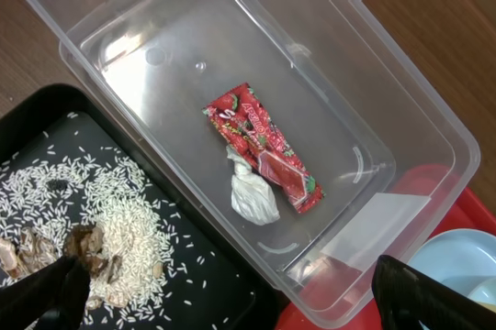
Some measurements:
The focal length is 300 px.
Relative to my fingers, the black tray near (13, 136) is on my left.
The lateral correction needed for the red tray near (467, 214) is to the right.
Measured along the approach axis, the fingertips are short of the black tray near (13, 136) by 16.0cm.
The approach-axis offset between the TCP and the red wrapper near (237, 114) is 20.2cm.
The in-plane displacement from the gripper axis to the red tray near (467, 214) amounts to 26.5cm to the right and 12.2cm down.
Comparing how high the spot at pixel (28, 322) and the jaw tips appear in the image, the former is lower.
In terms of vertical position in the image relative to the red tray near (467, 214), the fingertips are further down.
